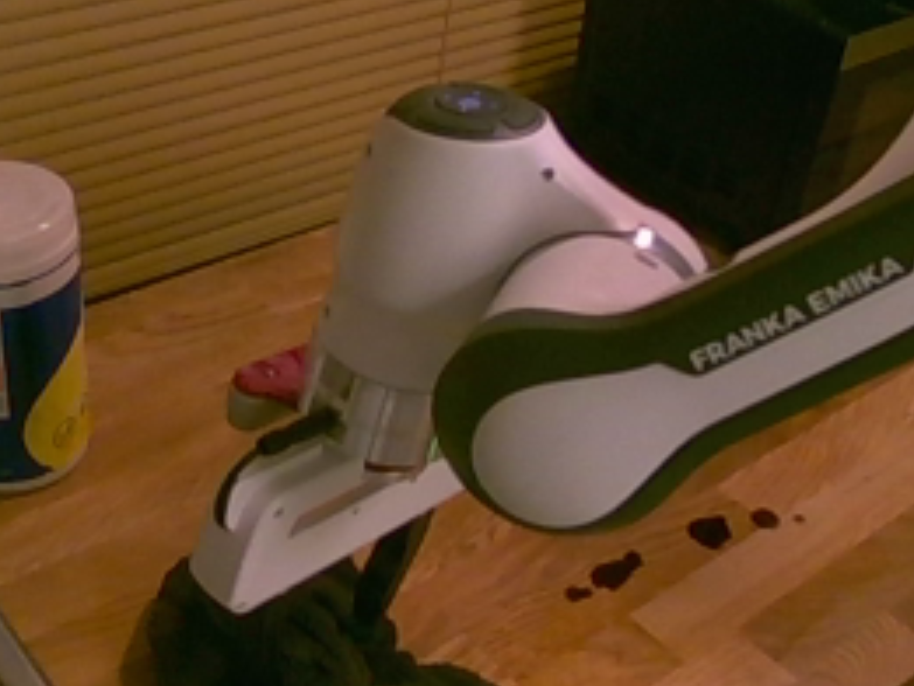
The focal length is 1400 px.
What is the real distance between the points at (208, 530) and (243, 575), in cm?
2.8
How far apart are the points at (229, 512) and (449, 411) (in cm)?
14.1
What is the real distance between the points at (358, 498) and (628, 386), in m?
0.220
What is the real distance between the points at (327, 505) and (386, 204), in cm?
16.4
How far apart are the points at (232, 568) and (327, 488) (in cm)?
5.8
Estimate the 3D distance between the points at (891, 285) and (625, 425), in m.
0.108
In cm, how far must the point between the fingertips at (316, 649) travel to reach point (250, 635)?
6.6
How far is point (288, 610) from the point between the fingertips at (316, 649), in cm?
8.5
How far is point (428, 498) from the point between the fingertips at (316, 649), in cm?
11.8
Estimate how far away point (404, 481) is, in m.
0.728
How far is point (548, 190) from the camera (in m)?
0.611
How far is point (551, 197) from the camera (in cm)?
61.2
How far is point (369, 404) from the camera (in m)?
0.658
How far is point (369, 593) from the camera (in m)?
0.818
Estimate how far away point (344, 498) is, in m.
0.696
